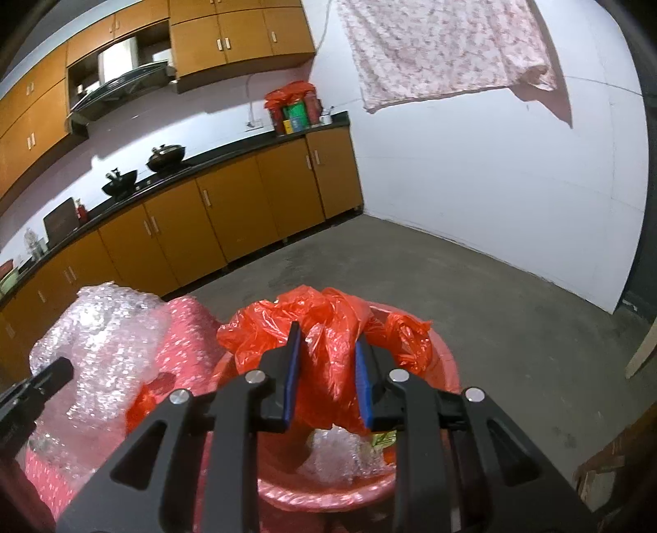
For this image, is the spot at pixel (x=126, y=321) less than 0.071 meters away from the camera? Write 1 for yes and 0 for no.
0
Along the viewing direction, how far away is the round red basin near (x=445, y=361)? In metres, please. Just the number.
0.23
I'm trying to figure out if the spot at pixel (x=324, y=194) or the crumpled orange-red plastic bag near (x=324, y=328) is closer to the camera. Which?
crumpled orange-red plastic bag near (x=324, y=328)
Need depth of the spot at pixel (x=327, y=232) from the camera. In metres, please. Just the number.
1.89
